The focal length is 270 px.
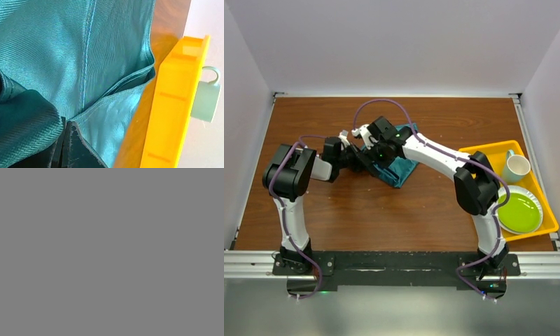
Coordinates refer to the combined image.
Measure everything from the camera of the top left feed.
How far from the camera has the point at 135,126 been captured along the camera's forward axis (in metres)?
0.406

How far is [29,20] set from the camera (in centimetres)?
11.1

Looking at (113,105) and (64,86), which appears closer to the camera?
(64,86)

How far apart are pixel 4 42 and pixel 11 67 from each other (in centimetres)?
1.1

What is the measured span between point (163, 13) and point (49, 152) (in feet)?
1.068

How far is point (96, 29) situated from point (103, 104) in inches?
2.52

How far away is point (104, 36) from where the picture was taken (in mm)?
189

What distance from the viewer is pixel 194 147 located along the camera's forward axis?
80.6 cm

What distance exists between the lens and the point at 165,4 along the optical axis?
1.262 feet

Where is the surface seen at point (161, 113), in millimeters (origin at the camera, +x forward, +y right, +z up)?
(476, 83, -48)

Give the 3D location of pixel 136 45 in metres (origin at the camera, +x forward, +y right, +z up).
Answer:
(0.272, 0.023, 0.038)

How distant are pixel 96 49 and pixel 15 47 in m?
0.081

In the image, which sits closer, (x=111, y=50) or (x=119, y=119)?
(x=111, y=50)

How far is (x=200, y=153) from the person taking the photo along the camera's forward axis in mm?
802

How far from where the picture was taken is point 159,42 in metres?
0.407

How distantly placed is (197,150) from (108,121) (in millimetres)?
635

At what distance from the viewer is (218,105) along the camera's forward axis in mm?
765

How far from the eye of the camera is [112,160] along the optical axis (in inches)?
10.21

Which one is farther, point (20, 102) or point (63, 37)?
point (63, 37)

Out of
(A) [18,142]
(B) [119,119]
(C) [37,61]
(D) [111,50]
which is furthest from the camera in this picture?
(B) [119,119]

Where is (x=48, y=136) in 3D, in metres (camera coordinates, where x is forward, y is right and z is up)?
(0.094, -0.022, -0.018)

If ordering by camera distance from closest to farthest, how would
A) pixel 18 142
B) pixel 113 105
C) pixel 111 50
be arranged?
1. pixel 18 142
2. pixel 111 50
3. pixel 113 105
